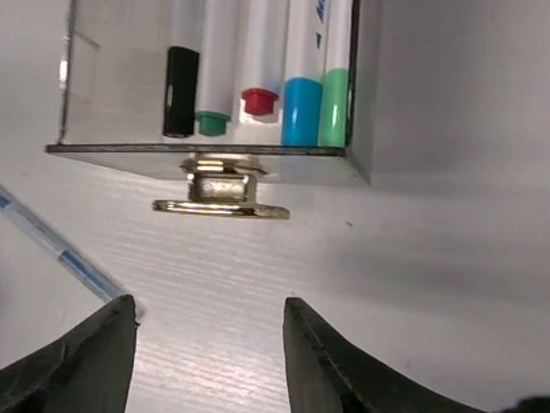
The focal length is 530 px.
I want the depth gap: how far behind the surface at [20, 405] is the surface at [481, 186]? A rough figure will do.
about 17 centimetres
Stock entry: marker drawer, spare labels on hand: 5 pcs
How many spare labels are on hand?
5 pcs
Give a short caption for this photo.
A gripper hovers near a clear drawer of capped markers with a shiny metal knob.
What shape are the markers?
Long cylinders
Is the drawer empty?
No, there are several markers in it.
